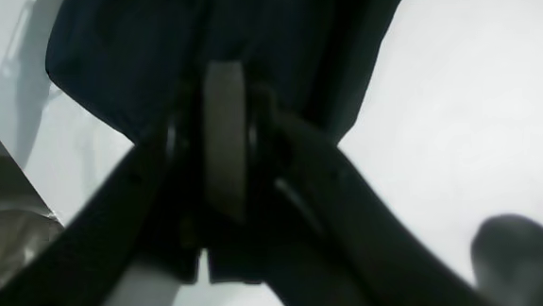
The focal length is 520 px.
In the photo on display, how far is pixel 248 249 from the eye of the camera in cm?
9.9

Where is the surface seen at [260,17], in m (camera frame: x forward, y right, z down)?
(0.288, -0.007, -0.076)

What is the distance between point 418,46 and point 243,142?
6.71 inches

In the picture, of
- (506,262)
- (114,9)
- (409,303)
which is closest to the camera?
(409,303)

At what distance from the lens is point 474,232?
0.223 meters

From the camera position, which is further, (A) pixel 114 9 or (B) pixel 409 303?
(A) pixel 114 9

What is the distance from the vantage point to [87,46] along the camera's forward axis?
0.360 m

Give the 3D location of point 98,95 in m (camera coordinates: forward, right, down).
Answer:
(0.357, -0.123, -0.041)

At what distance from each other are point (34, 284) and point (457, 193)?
0.199 m

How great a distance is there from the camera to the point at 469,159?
0.227 meters

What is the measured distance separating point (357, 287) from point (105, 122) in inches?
12.79

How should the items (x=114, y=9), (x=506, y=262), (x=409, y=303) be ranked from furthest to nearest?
(x=114, y=9), (x=506, y=262), (x=409, y=303)

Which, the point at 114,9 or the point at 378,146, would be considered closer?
the point at 378,146

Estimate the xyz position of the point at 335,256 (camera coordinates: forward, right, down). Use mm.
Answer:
(72, 8, 14)

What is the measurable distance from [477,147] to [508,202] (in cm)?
2.5

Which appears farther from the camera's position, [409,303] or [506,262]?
[506,262]

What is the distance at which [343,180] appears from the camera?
0.083 m

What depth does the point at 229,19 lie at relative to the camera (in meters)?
0.303

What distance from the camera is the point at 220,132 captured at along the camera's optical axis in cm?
9.7

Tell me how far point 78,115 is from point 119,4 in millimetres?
93

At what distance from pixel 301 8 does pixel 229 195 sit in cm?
18.6

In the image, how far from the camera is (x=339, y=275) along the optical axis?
7.1 centimetres

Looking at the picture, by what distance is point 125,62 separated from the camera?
13.55 inches
